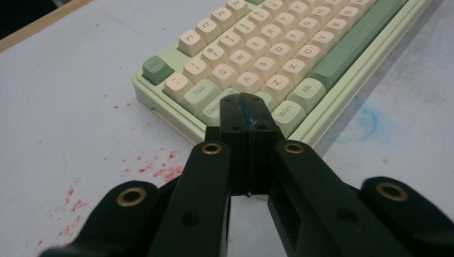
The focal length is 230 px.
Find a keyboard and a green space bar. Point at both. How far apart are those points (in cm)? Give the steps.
Keyboard: at (296, 53), depth ≈ 17.7 cm
Green space bar: at (333, 65), depth ≈ 16.0 cm
Difference across the image ≈ 2.5 cm
Depth difference = 17.7 - 16.0 = 1.7 cm
Distance = √(difference across the image² + depth difference²) = √(2.5² + 1.7²) = 3.0 cm
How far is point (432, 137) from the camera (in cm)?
14.9
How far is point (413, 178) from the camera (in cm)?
13.7
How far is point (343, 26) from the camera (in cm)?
17.8
